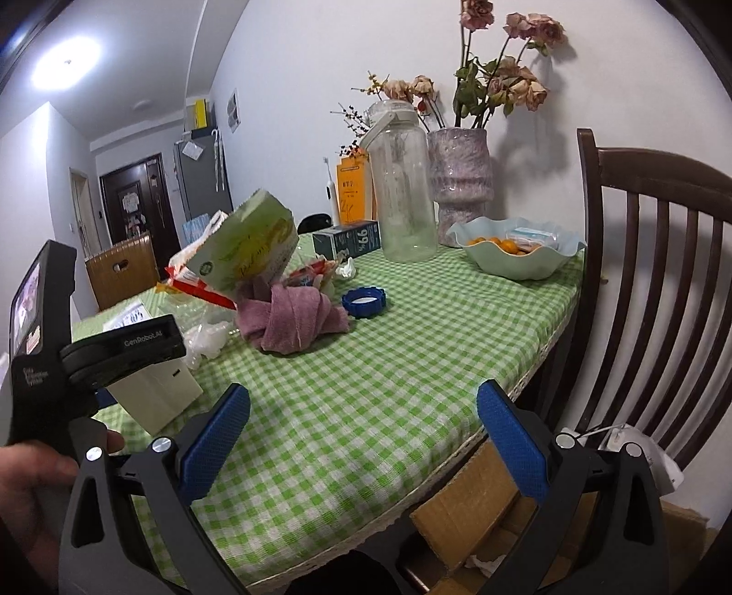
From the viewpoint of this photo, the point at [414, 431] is 6.8 inches away.
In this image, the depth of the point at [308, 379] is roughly 9.4 inches.
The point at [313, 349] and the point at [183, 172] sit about 121.4 inches from each other.
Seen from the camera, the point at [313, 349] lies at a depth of 11.1 inches.
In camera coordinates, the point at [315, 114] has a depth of 37.8 inches.
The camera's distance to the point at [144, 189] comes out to 124.1 inches.
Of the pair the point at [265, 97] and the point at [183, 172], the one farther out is the point at [183, 172].
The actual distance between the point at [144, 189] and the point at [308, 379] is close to 191.6 inches.
